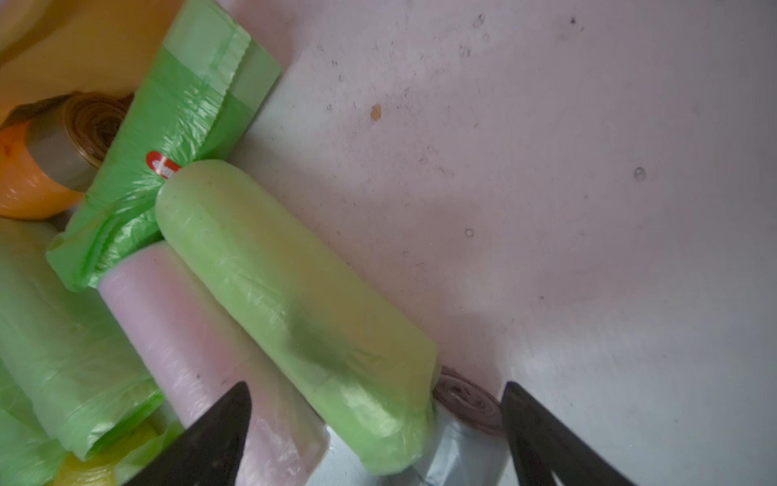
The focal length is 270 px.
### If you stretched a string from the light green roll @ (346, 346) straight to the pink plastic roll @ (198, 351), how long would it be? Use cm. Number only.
7.3

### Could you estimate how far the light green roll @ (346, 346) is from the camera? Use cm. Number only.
11.1

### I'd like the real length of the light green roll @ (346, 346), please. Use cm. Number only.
15.4

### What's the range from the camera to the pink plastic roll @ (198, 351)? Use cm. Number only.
12.7

